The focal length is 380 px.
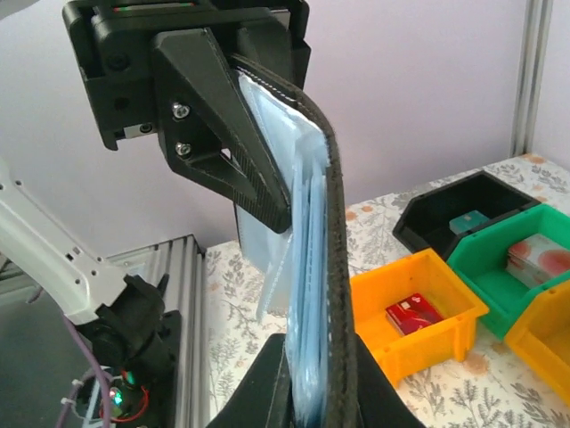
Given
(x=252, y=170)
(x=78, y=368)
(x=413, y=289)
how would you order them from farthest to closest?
1. (x=78, y=368)
2. (x=413, y=289)
3. (x=252, y=170)

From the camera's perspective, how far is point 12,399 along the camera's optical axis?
552mm

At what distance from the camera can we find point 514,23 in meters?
0.664

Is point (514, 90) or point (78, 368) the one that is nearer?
point (78, 368)

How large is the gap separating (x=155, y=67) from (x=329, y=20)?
552 millimetres

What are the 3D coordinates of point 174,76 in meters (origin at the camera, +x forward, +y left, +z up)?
(0.140, 0.039, 0.049)

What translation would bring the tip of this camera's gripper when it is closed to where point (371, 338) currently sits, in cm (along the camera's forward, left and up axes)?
(39.8, -10.6, -12.8)

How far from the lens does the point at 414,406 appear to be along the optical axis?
1.354 ft

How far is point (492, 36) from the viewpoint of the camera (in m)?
0.671

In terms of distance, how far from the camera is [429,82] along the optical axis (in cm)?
69.8

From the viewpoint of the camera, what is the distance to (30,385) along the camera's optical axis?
22.22 inches

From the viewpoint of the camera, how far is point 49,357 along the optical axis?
60.2 centimetres

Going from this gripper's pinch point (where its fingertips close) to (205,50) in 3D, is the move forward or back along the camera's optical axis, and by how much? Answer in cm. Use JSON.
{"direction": "forward", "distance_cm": 4.5}

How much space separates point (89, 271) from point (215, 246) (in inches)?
13.32

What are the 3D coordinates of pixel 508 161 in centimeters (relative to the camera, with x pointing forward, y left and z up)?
(75.7, -46.4, 10.8)

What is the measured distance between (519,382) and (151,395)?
438mm

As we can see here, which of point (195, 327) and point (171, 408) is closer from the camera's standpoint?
point (171, 408)

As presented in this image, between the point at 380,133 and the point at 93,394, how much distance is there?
632 mm

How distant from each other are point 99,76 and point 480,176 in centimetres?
59.8

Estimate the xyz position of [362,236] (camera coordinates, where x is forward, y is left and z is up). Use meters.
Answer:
(0.671, -0.138, -0.040)

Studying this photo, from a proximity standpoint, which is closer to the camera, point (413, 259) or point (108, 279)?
point (108, 279)

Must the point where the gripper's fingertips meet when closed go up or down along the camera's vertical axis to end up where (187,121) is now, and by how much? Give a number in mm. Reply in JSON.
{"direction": "up", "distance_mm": 73}

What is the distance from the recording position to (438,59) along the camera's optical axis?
67.8 centimetres

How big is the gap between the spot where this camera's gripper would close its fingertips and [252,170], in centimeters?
6.8

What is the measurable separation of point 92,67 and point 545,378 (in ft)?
1.529

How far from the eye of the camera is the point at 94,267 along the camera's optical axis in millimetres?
427

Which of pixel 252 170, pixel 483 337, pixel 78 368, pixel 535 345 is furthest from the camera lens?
pixel 78 368
